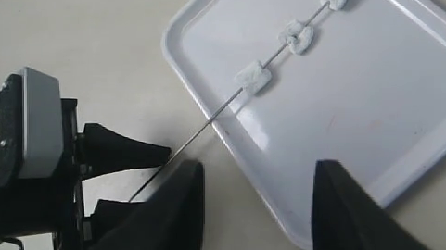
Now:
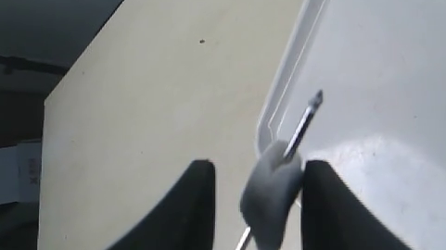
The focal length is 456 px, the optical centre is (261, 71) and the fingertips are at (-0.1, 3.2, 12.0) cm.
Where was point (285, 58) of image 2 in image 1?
out of view
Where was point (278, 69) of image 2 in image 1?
out of view
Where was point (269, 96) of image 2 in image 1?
[188, 4]
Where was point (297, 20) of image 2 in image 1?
out of view
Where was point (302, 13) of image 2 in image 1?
out of view
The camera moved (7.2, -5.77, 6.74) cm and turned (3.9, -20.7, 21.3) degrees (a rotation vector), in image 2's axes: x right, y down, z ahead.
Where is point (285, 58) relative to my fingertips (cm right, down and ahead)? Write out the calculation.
Match in image 1: out of view, so can't triangulate
Estimated depth ≈ 37.4 cm
Right of the camera = (x - centre x) · depth / focal length = (285 - 261) · 37.4 / 456 = 2.0 cm
Down from the camera = (y - centre y) · depth / focal length = (58 - 71) · 37.4 / 456 = -1.1 cm
Offset = (right, down, depth) - fingertips = (2.0, -1.1, 37.4) - (-0.1, 3.2, 12.0) = (2.1, -4.3, 25.4) cm
Between the fingers? no
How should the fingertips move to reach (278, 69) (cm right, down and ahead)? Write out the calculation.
Match in image 1: out of view, so can't triangulate
Estimated depth ≈ 37.9 cm
Right of the camera = (x - centre x) · depth / focal length = (278 - 261) · 37.9 / 456 = 1.4 cm
Down from the camera = (y - centre y) · depth / focal length = (69 - 71) · 37.9 / 456 = -0.2 cm
Offset = (right, down, depth) - fingertips = (1.4, -0.2, 37.9) - (-0.1, 3.2, 12.0) = (1.5, -3.4, 25.9) cm
Between the fingers? no
